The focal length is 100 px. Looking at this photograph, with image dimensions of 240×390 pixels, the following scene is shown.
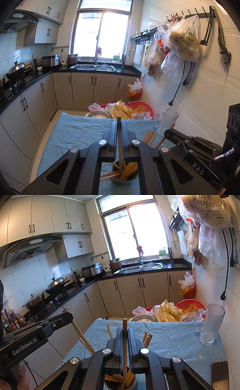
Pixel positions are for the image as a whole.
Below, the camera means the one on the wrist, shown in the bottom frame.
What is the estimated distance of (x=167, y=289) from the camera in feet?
4.241

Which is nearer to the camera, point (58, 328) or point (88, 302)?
point (58, 328)

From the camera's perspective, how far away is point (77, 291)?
1.275 metres

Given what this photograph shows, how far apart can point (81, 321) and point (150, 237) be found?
1789 millimetres

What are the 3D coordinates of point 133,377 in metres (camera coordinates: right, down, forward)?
(0.032, 0.200, 0.182)

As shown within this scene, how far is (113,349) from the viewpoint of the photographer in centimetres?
8.0

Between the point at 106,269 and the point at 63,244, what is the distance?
96.7 cm

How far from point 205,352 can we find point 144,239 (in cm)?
189.5

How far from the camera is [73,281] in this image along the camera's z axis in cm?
183.7

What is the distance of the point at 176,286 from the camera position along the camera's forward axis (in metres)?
1.222

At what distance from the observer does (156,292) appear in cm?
137.0

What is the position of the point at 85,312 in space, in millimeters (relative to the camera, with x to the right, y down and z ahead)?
(-479, 271, 1380)

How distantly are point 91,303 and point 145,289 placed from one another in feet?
2.694

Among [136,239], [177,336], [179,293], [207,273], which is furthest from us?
[136,239]

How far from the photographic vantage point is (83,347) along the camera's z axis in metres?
0.434

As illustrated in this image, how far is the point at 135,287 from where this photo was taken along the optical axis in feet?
4.804

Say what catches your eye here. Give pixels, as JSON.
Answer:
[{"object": "glass mug", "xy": [211, 324]}]

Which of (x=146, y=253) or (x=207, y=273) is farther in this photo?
(x=146, y=253)
